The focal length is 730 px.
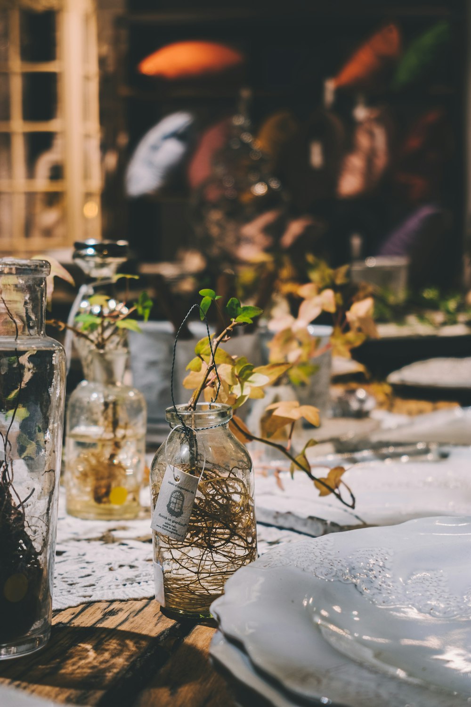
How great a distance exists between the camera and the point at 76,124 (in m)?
4.12

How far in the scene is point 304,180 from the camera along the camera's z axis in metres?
3.45

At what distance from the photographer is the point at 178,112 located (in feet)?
11.2

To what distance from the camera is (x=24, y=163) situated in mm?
4207

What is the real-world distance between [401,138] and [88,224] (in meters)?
1.77

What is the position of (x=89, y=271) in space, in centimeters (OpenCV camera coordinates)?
(-18, -10, 91)

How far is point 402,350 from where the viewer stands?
2.07 meters

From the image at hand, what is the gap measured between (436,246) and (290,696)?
299 cm

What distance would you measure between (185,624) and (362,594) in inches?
5.5

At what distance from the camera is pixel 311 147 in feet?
11.3

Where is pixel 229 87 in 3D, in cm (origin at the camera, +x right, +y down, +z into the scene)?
(-3, -126, 347)

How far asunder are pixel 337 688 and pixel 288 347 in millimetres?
670

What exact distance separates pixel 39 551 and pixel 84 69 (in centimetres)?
410

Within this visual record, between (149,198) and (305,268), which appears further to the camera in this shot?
(149,198)

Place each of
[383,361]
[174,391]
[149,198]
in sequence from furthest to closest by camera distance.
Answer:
1. [149,198]
2. [383,361]
3. [174,391]

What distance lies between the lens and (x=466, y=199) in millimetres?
3582

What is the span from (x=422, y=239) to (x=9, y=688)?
9.69ft

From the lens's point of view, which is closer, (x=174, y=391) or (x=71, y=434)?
(x=71, y=434)

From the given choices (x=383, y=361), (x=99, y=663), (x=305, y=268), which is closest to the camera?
(x=99, y=663)

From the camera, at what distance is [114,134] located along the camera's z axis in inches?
144

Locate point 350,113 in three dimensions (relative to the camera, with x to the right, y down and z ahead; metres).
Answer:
(0.57, -1.20, 3.67)

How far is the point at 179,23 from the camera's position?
3520 millimetres

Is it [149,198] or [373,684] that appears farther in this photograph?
[149,198]
